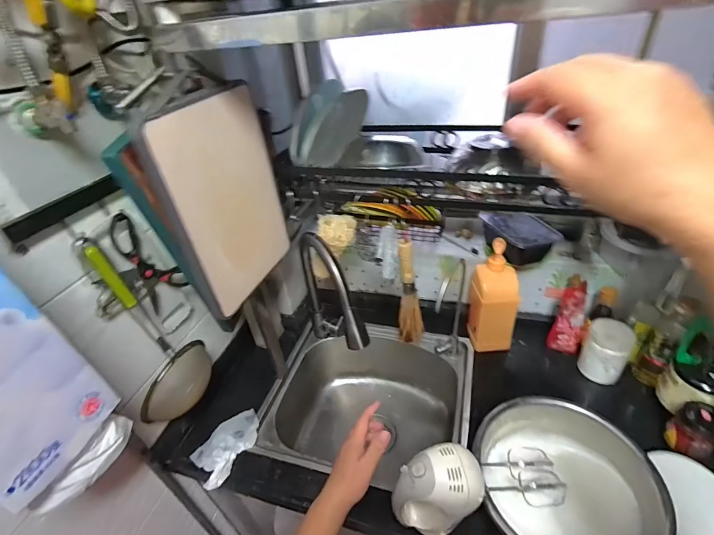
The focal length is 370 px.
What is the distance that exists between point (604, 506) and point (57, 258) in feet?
3.038

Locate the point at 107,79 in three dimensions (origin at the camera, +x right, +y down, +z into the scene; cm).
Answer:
(-37.8, -28.6, 55.5)

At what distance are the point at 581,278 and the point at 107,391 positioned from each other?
929mm

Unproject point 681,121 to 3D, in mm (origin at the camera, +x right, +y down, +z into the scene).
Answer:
(163, -74, 184)

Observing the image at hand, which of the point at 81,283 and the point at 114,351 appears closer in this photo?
the point at 81,283

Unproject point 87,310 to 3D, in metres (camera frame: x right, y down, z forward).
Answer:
(-0.427, 0.068, 0.578)

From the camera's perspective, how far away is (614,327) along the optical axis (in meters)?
0.781

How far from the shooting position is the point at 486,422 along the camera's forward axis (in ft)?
2.170

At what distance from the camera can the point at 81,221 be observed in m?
0.561

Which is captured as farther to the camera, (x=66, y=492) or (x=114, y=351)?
(x=114, y=351)

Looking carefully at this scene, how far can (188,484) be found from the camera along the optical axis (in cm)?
86.7

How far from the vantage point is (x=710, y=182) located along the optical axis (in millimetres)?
182

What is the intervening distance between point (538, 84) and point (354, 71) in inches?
30.61

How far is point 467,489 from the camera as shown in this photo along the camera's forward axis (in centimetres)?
51.4

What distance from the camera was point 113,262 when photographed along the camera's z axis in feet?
1.980

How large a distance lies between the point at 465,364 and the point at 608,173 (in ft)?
2.465

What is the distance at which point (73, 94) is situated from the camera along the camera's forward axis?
0.530 m

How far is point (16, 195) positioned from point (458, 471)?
701mm

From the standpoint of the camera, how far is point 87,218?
56.8 centimetres

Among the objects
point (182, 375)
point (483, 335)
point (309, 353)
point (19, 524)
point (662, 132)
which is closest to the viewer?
point (662, 132)

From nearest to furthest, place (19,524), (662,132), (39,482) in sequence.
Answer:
(662,132) < (39,482) < (19,524)

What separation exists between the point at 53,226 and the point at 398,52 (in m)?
0.760
